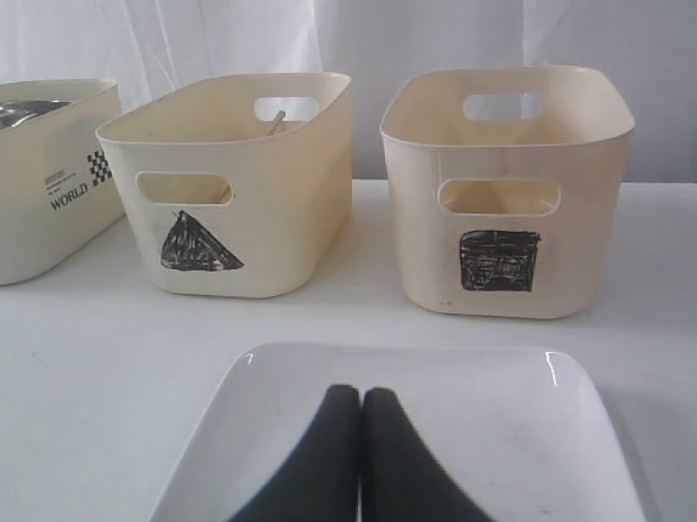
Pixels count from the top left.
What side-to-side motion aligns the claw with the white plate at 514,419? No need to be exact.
right: 9 cm
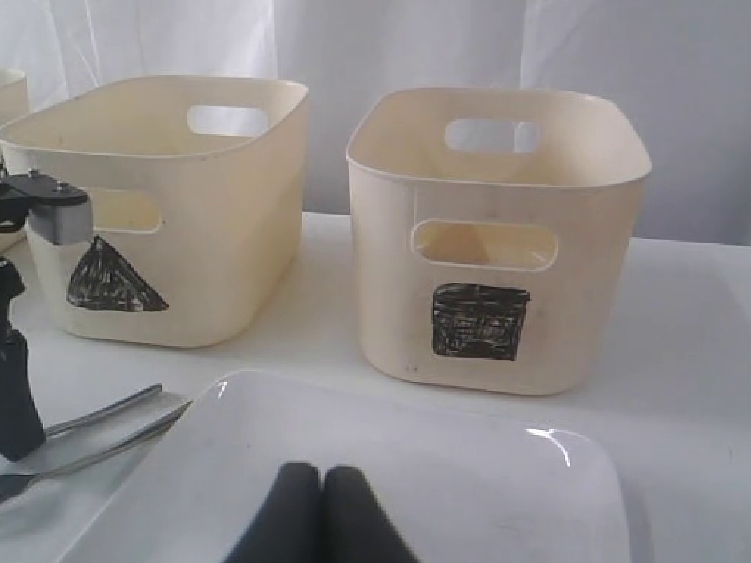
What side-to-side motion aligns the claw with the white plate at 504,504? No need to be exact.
right: 9 cm
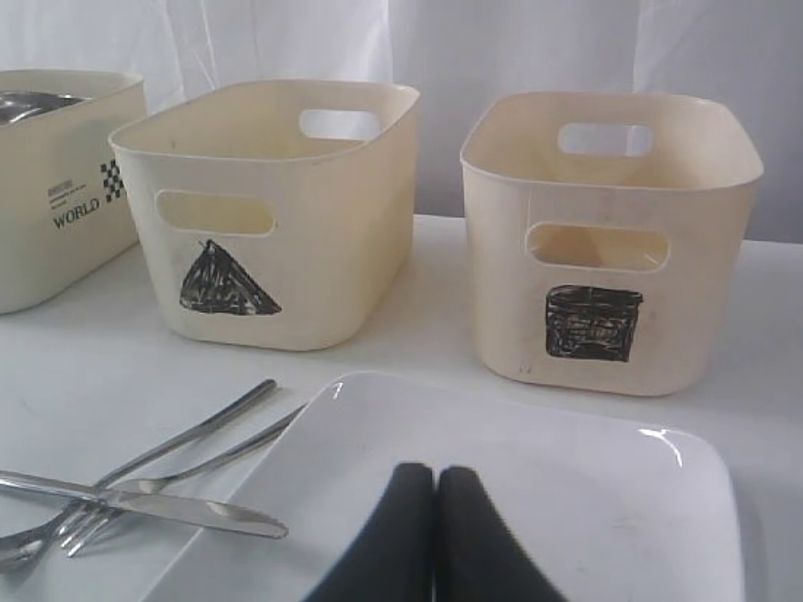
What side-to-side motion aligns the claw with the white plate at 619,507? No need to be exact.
right: 10 cm
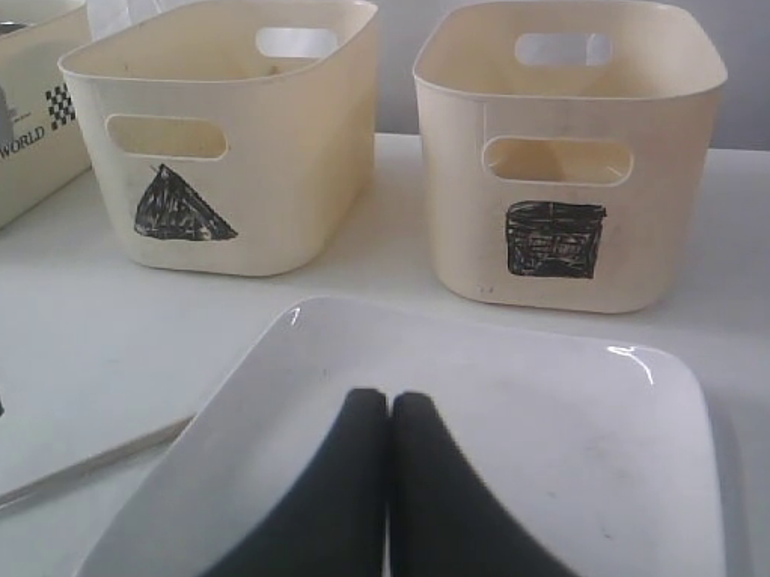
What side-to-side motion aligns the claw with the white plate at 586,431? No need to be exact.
right: 10 cm
